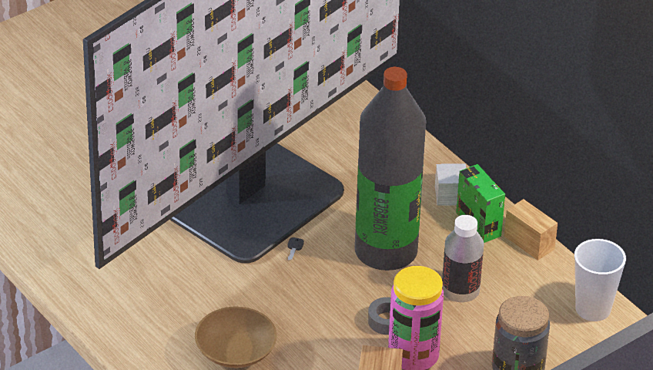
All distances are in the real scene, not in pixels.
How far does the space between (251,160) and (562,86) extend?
645mm

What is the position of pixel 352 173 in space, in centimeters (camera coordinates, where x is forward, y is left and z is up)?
(352.5, -3.7, 1.6)

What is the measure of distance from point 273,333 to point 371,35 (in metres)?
0.502

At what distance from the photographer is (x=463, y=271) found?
10.805 feet

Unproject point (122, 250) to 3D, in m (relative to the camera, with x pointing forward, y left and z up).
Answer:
(3.260, 0.272, -0.087)

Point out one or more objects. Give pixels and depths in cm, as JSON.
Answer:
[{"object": "bowl", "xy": [236, 336], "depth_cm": 326.7}, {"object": "jar", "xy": [520, 334], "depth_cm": 315.5}]

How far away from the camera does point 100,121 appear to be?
3.084m

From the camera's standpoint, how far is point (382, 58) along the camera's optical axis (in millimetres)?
3554

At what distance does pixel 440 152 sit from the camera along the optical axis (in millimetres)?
3565

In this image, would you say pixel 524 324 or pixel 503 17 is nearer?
pixel 524 324

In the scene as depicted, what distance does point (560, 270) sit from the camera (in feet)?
11.102

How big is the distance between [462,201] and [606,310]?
273mm

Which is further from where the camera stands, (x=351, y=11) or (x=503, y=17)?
(x=503, y=17)

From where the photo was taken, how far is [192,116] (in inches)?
127.55

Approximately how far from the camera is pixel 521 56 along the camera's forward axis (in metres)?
3.889

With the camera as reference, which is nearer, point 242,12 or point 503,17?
point 242,12

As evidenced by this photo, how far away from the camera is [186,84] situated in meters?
3.195

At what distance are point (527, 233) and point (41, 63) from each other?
812 mm
